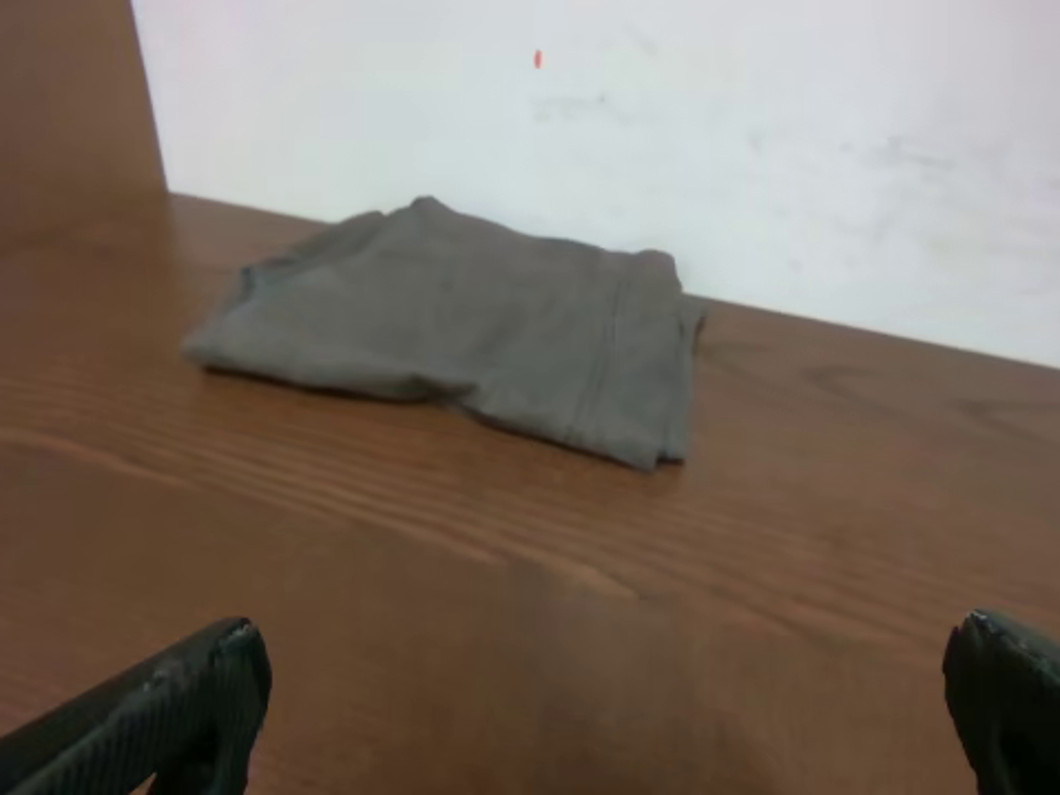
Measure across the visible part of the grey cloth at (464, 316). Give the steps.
Actual size ≈ 31.9 cm
Opposite edges: (250, 266), (691, 370)
Size in the image = √((691 - 250)² + (370 - 266)²) = 453 px
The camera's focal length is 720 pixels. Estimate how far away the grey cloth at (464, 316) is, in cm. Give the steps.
Distance = focal length × actual size / size in the image = 720 × 31.9 / 453 = 50.7 cm
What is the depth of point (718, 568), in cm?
34.5
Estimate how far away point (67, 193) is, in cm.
55.9
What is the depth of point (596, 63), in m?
0.525
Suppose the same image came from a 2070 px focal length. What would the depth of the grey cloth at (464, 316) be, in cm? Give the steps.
Distance = focal length × actual size / size in the image = 2070 × 31.9 / 453 = 145.8 cm
